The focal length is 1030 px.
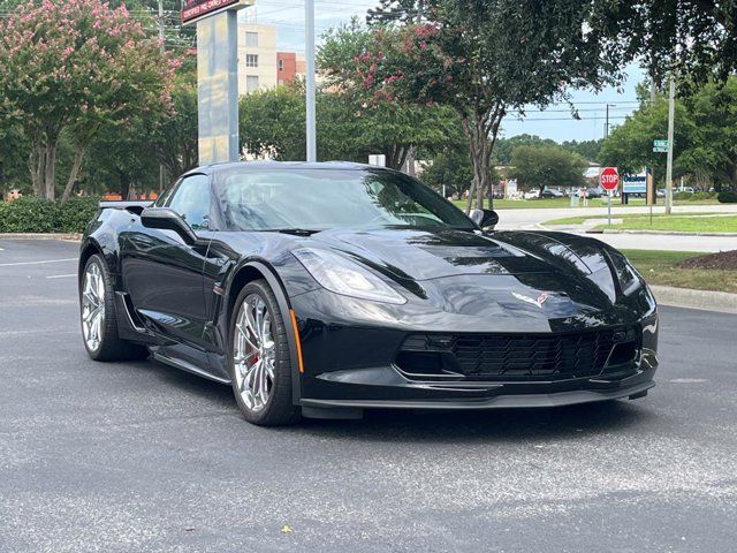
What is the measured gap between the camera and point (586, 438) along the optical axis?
4930 mm

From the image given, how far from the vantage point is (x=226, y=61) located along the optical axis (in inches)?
863

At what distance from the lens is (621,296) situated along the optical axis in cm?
522

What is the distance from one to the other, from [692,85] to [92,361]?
44.3 feet

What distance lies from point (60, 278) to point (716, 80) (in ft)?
34.0

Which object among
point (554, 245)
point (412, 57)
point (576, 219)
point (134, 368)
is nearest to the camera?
point (554, 245)

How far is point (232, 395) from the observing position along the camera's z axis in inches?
239

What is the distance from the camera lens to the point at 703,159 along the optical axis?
2557 inches

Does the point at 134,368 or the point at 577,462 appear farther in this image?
the point at 134,368

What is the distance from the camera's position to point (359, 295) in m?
4.80

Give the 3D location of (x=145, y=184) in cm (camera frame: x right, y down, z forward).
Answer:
(-1303, -536, 6025)

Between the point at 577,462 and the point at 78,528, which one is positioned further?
the point at 577,462

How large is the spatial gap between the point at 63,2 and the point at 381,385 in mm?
30250

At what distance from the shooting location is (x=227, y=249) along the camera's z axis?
221 inches

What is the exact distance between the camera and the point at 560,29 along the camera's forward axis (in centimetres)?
1318

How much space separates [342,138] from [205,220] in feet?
137

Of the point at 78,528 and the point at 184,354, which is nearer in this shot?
the point at 78,528

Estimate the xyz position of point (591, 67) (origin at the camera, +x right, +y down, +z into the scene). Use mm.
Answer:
(3108, -2915, 14367)

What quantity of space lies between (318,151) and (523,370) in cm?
4390

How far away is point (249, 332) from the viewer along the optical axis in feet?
17.4

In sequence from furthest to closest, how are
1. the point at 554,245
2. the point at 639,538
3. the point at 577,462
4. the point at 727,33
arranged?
1. the point at 727,33
2. the point at 554,245
3. the point at 577,462
4. the point at 639,538

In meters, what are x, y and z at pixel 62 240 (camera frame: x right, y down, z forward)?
(-8.41, -1.00, 28.33)

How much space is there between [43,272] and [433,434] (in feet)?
40.4
